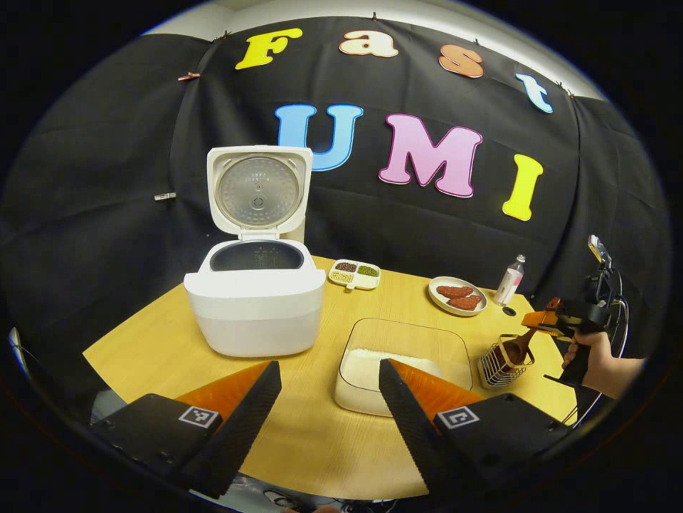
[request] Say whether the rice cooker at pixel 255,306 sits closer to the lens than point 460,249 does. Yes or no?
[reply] yes
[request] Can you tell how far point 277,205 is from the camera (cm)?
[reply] about 52.1 cm
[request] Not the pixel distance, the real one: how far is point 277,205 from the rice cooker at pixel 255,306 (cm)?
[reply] about 31.4 cm
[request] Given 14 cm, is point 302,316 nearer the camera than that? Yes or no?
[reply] no
